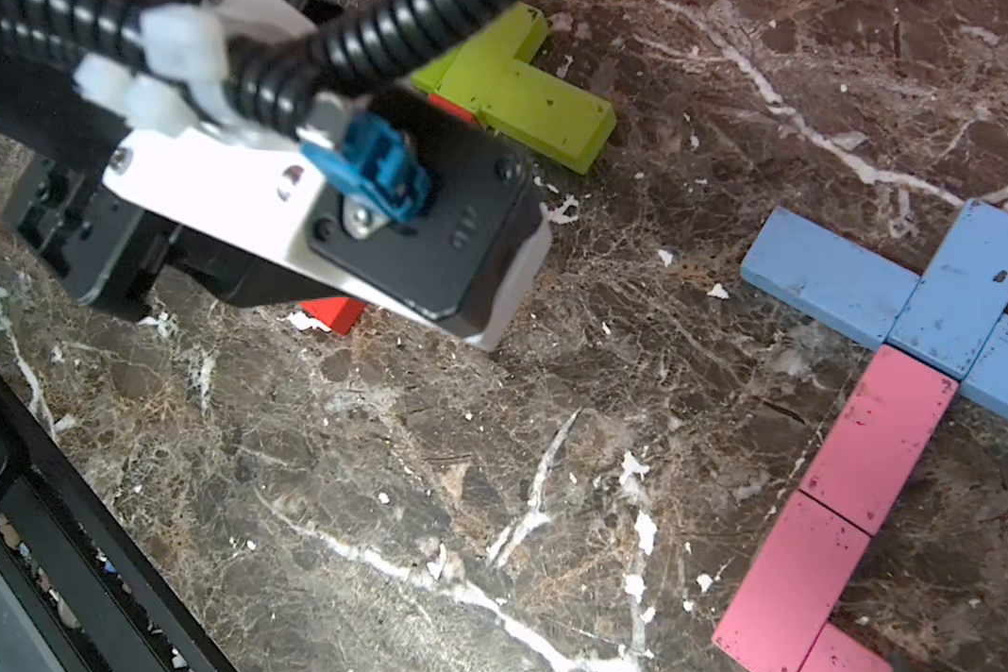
Figure out the length of the pink block located at x=898, y=404.
A. 0.519 m B. 0.060 m C. 0.252 m D. 0.123 m
B. 0.060 m
